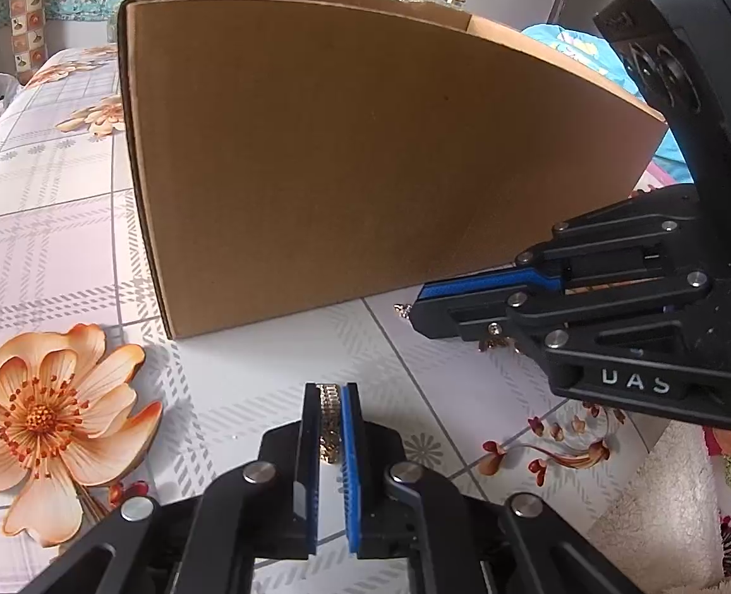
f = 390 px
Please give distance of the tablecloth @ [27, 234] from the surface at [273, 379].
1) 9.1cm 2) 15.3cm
2)
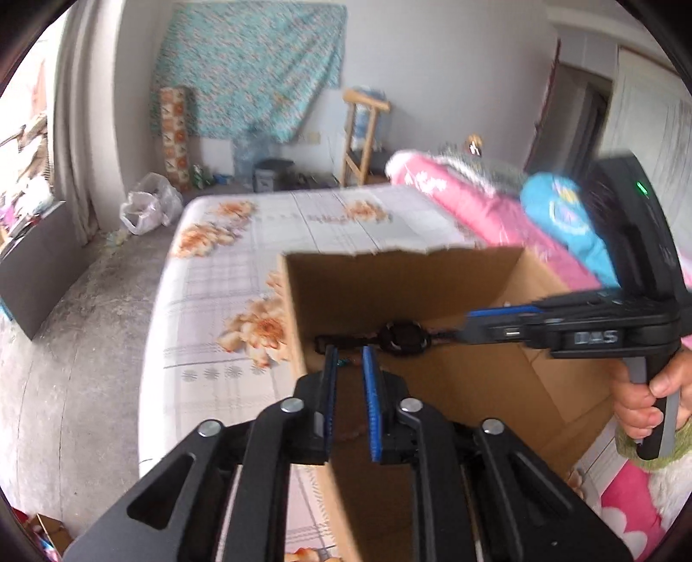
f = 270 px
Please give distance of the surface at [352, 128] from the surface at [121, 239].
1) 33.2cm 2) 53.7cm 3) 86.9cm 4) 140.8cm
4)
